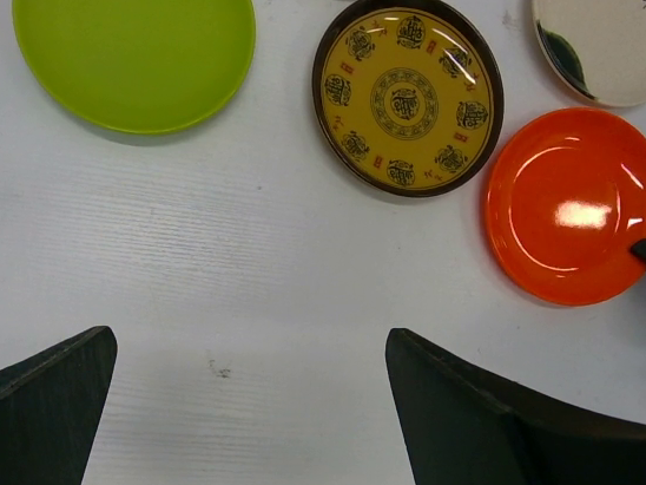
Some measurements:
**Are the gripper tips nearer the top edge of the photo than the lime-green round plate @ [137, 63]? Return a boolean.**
False.

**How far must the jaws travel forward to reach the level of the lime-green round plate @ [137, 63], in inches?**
The axial distance from the jaws to the lime-green round plate @ [137, 63] is 8.9 in.

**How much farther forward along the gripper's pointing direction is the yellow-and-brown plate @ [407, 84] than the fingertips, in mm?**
Projected onto the approach axis, the distance from the fingertips to the yellow-and-brown plate @ [407, 84] comes to 252 mm.

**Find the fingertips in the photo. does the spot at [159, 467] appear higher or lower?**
The spot at [159, 467] is lower in the photo.

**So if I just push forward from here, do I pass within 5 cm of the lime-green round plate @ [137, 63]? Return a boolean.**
False

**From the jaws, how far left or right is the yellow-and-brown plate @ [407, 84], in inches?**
Measured left/right from the fingertips, the yellow-and-brown plate @ [407, 84] sits 4.3 in to the right.

